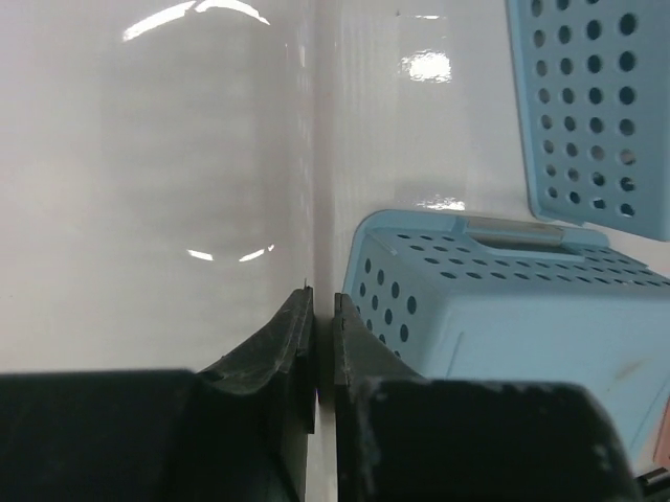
> How far away does the spot at pixel (377, 311) sit from the point where this was shot? (in centimeters) Number only.
21.5
> Order the spot at pixel (182, 275) and the spot at pixel (47, 198) by distance to the camera: which is closest?
spot at pixel (47, 198)
> Please determine how far apart the spot at pixel (445, 339) and the spot at pixel (182, 275) are. (in centimeters) Number only.
13.4
> Can you tell me which is farther away, the spot at pixel (647, 168) or the spot at pixel (309, 299)?
spot at pixel (647, 168)
> Tell me how far it is between the spot at pixel (47, 198) and the spot at pixel (309, 299). (in centimeters) Number only.
13.6
> Quick one: depth of the spot at pixel (159, 196)? (in centimeters) Number only.
19.4
> For the log: distance between the spot at pixel (159, 196) and the spot at pixel (377, 311)? (in centimeters) Number only.
12.2
